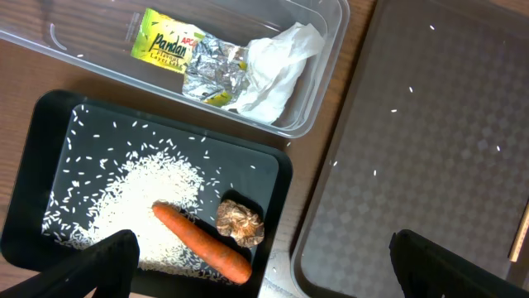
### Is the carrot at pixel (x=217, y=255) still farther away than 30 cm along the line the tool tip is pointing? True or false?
False

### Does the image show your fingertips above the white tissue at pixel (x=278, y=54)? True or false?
False

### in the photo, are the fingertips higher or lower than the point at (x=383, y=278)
Higher

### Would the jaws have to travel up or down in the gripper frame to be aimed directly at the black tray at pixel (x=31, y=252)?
Down

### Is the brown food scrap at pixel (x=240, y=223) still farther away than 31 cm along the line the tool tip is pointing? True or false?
False

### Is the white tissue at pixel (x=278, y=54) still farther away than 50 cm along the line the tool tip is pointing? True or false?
False

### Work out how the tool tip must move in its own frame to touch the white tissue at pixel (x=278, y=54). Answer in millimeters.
12 mm to the right; 38 mm up; 227 mm forward

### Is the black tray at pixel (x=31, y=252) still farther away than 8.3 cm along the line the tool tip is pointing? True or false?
True

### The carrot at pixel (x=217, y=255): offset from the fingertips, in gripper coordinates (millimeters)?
54 mm to the left; 167 mm down; 147 mm forward

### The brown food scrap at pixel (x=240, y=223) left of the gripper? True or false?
True

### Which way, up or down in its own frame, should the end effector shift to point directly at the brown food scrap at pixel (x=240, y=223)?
Down

